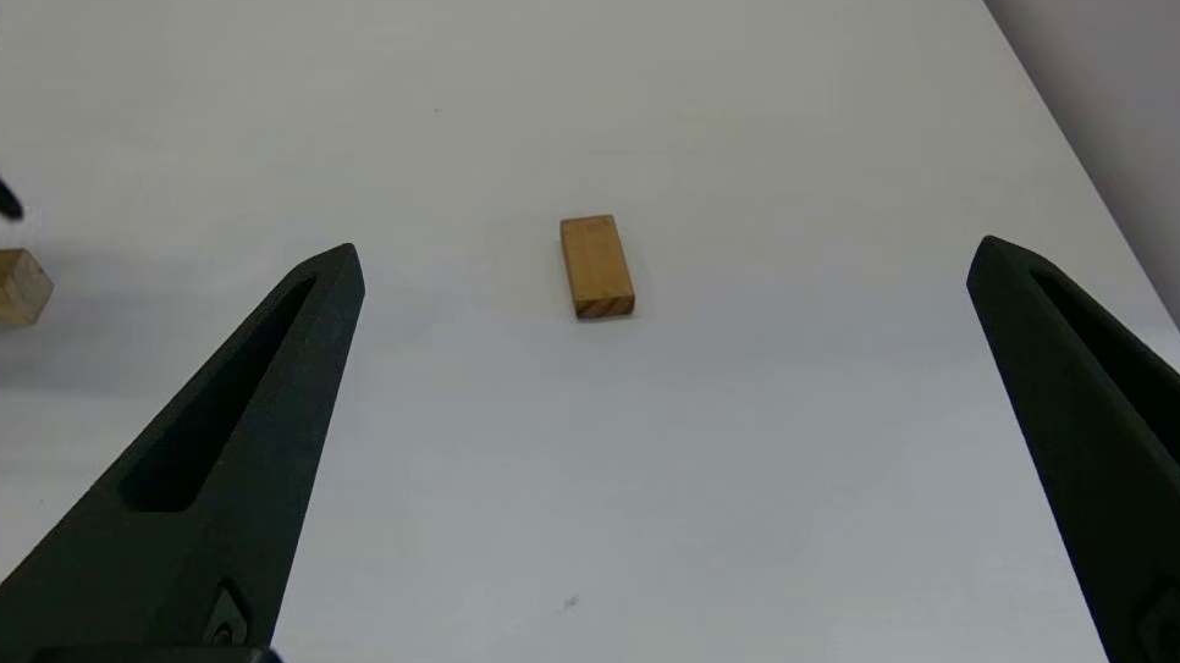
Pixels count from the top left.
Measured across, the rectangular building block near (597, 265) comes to 0.030 metres.
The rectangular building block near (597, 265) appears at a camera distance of 0.399 metres.
